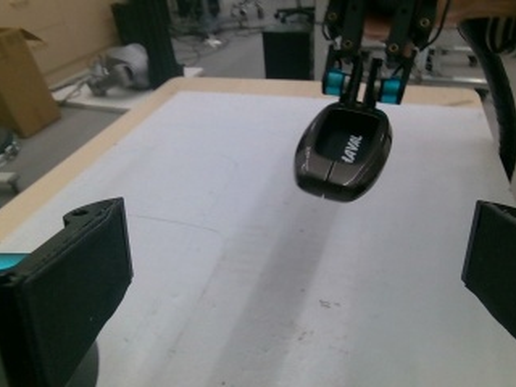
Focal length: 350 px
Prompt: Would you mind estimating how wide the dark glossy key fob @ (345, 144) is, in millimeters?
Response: 49mm.

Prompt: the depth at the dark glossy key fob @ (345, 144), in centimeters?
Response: 20.6cm.

